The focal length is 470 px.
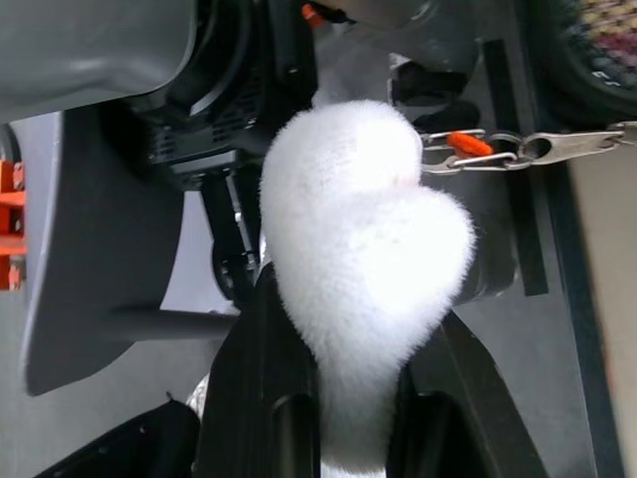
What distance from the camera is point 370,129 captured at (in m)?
0.07

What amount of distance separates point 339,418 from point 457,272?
0.03m

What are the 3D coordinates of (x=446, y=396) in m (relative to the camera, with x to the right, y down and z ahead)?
(0.017, 0.020, 0.062)

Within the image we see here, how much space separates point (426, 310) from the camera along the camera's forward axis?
0.07 meters

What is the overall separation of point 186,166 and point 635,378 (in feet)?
0.66

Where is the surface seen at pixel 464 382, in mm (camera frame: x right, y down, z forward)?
(19, 19, 63)

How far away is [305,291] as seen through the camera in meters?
0.07

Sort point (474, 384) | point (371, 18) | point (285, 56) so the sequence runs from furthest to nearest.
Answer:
point (371, 18) > point (285, 56) > point (474, 384)

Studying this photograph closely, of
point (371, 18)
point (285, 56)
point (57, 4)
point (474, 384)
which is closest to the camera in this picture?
point (474, 384)

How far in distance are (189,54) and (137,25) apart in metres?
0.03

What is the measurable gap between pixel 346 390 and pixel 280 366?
1.1 centimetres

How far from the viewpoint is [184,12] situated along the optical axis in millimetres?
147

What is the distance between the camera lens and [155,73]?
154mm

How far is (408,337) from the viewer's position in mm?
66

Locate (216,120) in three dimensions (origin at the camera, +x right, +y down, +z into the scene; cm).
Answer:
(-4.5, -5.2, 20.5)

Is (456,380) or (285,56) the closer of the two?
(456,380)

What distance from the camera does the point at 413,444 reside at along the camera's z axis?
0.07 m

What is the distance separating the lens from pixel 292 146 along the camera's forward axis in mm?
71

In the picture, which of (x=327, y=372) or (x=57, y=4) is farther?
(x=57, y=4)

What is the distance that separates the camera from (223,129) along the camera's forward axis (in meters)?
0.20

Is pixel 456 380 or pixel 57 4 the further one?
pixel 57 4
